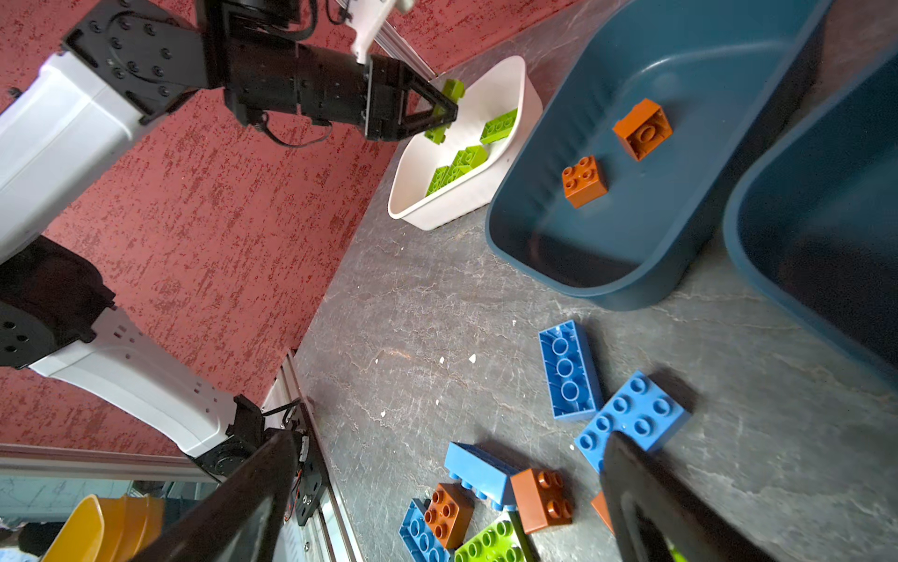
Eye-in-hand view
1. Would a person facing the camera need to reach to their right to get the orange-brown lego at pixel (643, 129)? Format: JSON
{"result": "no"}
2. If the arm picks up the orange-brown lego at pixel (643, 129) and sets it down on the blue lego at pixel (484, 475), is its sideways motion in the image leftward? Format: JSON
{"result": "yes"}
